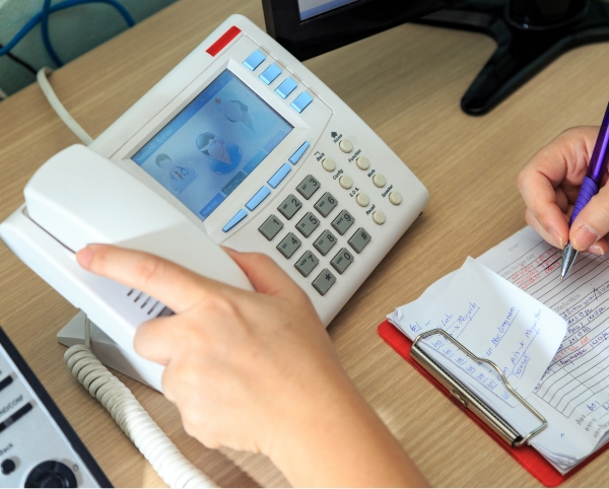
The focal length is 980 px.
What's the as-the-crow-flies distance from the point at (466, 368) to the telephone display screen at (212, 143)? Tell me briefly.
~254 millimetres
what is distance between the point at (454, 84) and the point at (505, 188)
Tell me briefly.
It's about 140 millimetres.
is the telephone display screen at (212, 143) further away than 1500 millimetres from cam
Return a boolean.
False
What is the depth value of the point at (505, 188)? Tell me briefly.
Estimated at 840 millimetres.
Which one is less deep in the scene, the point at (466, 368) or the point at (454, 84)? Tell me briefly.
The point at (466, 368), I think.
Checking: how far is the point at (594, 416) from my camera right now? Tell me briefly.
683 millimetres.
